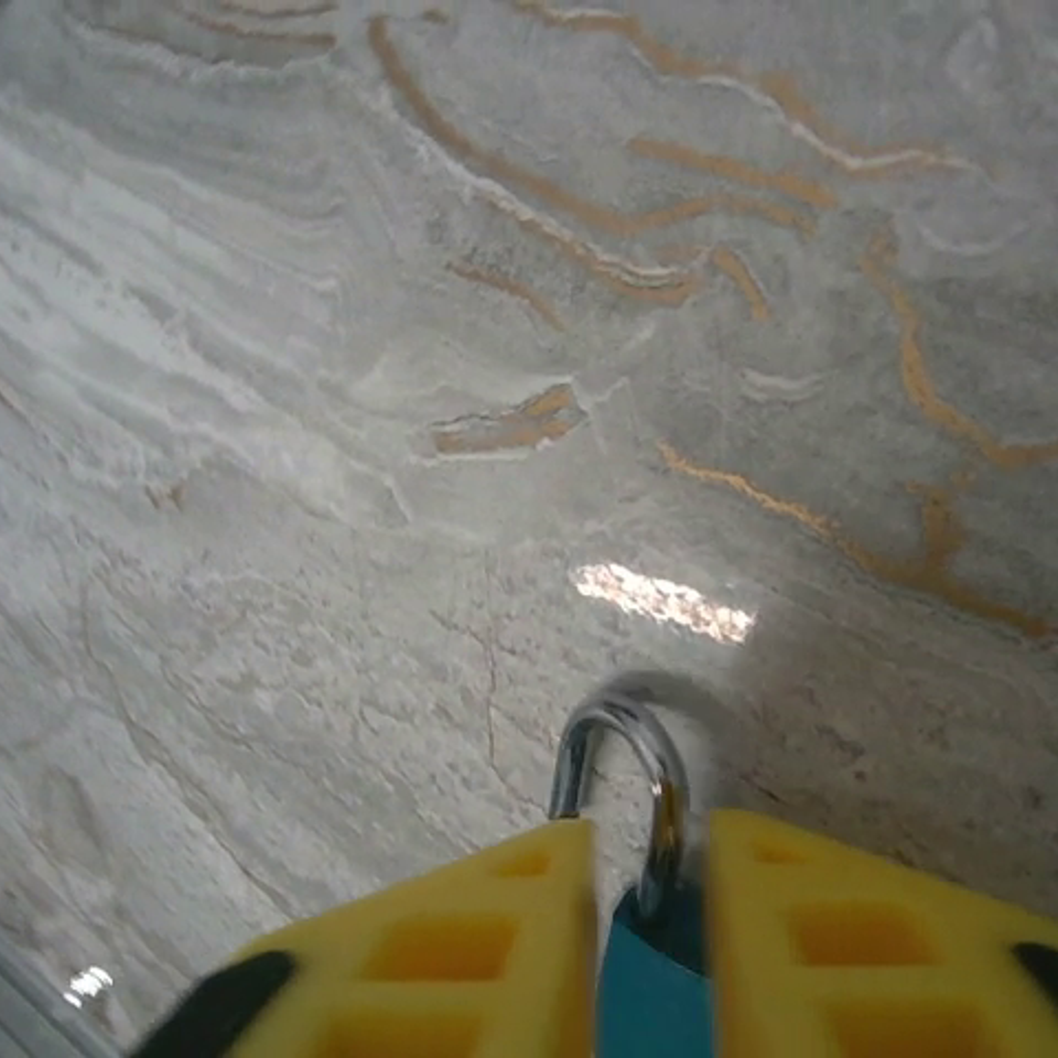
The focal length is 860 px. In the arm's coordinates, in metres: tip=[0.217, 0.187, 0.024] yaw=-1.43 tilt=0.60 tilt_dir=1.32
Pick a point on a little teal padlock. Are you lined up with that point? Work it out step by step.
Little teal padlock: at (651, 979)
Going straight down, the gripper lands at: (689, 819)
Offset right in the picture ≈ -0.001 m
Offset up in the picture ≈ -0.018 m
Picture right, in the arm's axes = (cos(yaw), sin(yaw)) = (cos(-1.43), sin(-1.43)) = (0.140, -0.990)
Picture up, in the arm's axes = (-sin(yaw), cos(yaw)) = (0.990, 0.140)
Move = offset right × picture right + offset up × picture up = -0.001 × (0.140, -0.990) + (-0.018) × (0.990, 0.140) = (-0.018, -0.002) m
Target = tip + move = (0.217, 0.187) + (-0.018, -0.002) = (0.199, 0.185) m
Length of the move = √((-0.018)² + (-0.002)²) = 0.018 m
Lined up (within 0.02 m)? 0.018 < 0.02, so yes
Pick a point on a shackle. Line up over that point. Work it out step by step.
Shackle: at (622, 761)
Going straight down, the gripper lands at: (689, 819)
Offset right in the picture ≈ -0.011 m
Offset up in the picture ≈ 0.003 m
Picture right, in the arm's axes = (cos(yaw), sin(yaw)) = (cos(-1.43), sin(-1.43)) = (0.140, -0.990)
Picture up, in the arm's axes = (-sin(yaw), cos(yaw)) = (0.990, 0.140)
Move = offset right × picture right + offset up × picture up = -0.011 × (0.140, -0.990) + 0.003 × (0.990, 0.140) = (0.001, 0.011) m
Target = tip + move = (0.217, 0.187) + (0.001, 0.011) = (0.218, 0.198) m
Length of the move = √(0.001² + 0.011²) = 0.011 m
Lined up before moving (within 0.02 m)? 0.011 < 0.02, so yes
